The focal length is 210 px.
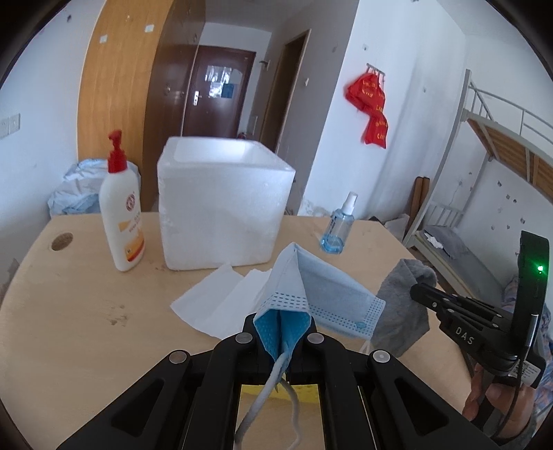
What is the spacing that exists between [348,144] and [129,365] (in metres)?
1.77

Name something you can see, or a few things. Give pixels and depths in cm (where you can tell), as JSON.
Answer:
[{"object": "table", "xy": [69, 312]}, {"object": "lotion bottle", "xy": [121, 208], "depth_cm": 21.4}, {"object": "blue mask", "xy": [311, 294]}, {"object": "grey sock", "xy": [404, 308], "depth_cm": 19.4}, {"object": "white foam box", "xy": [221, 208], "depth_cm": 25.5}, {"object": "spray bottle", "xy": [339, 225], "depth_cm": 39.3}]

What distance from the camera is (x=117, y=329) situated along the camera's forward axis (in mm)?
186

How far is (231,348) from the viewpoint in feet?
0.24

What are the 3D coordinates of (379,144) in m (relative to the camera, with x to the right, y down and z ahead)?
(0.836, -0.789, 1.473)

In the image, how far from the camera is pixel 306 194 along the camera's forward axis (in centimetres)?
169.5

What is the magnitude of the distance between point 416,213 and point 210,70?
3.81 metres

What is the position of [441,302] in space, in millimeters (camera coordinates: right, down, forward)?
(157, 59, 152)

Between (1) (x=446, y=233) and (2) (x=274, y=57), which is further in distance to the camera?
(2) (x=274, y=57)

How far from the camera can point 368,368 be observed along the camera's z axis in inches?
2.53

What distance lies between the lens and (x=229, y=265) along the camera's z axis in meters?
0.32

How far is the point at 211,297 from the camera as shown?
26.3 centimetres

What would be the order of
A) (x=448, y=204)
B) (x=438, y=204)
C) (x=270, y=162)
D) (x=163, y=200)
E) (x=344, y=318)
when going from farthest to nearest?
(x=448, y=204) > (x=438, y=204) > (x=270, y=162) > (x=163, y=200) > (x=344, y=318)

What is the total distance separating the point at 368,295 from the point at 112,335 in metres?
0.28

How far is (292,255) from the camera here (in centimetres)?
11.9

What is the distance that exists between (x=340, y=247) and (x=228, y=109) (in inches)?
148.26

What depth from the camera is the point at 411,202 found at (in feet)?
6.85

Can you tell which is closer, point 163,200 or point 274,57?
point 163,200
